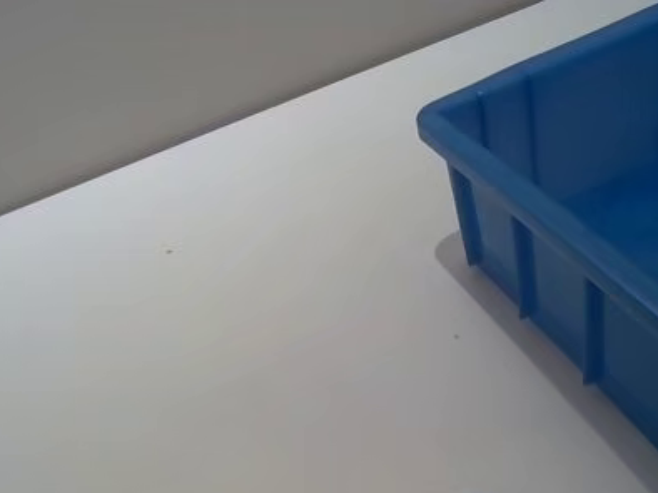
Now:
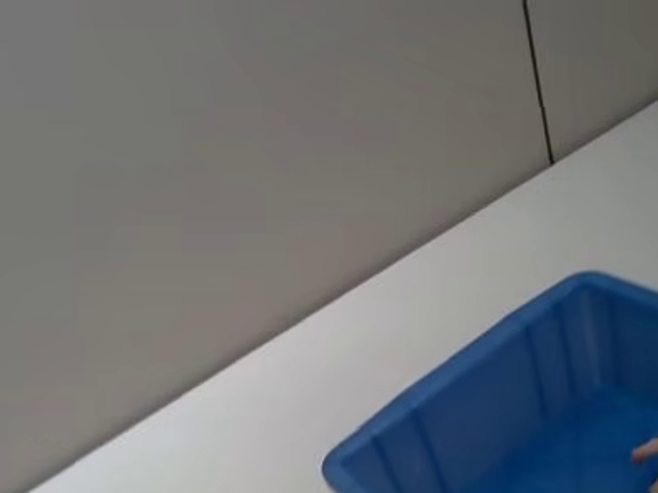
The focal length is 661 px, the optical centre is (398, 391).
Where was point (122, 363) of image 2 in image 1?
[220, 52]
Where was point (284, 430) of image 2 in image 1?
[375, 140]
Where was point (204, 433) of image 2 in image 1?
[292, 137]
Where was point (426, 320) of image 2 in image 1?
hidden
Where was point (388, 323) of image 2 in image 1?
[504, 58]
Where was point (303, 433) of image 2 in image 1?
[394, 145]
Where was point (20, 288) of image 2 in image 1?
out of view
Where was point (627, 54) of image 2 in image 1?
out of view
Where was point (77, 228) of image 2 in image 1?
out of view
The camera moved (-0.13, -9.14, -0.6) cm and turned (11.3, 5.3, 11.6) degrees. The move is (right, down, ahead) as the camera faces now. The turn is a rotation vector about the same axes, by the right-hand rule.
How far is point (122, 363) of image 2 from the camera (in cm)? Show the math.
In image 1: (220, 52)
Lens distortion: small
Without the rotation = (220, 52) rotated by (-11.3, -5.3, -11.6) degrees = (118, 240)
Disparity in y = 240 - 363 = -123 px
Pixels from centre = 240 - 391 = -151 px
Depth = (focal length × move down - pixels from centre × move ahead) / disparity = (661 × (-9.14) - (-151) × (-0.6)) / (-123) = (-6041.54 - 90.6) / (-123) = -6132.14 / (-123) = 49.9 cm
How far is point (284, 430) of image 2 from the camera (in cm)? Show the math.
In image 1: (375, 140)
Lens distortion: small
Without the rotation = (375, 140) rotated by (-11.3, -5.3, -11.6) degrees = (281, 293)
Disparity in y = 293 - 430 = -137 px
Pixels from centre = 293 - 391 = -98 px
Depth = (focal length × move down - pixels from centre × move ahead) / disparity = (661 × (-9.14) - (-98) × (-0.6)) / (-137) = (-6041.54 - 58.8) / (-137) = -6100.34 / (-137) = 44.5 cm
